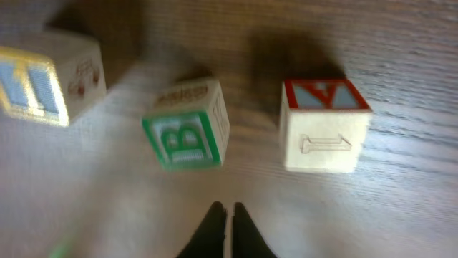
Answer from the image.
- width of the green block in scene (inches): 1.1
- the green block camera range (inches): 3.9
